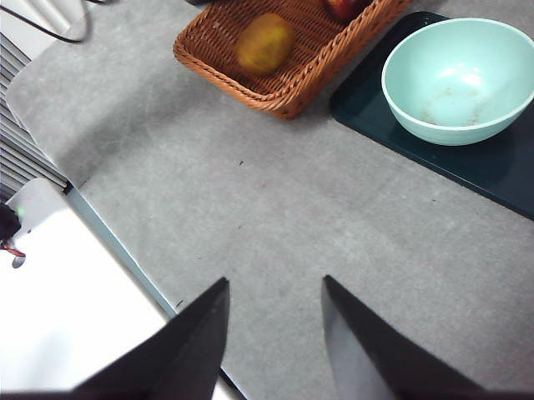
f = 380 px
Would panning the wrist camera slightly left bring the dark teal tray at (x=494, y=167) nearer the image centre?
No
Which side of the frame should the arm head for if it wants to touch the dark teal tray at (x=494, y=167): right or left?
Right
For someone behind the camera facing the same way, is the teal-green bowl at (x=459, y=77) on their right-hand side?
Yes
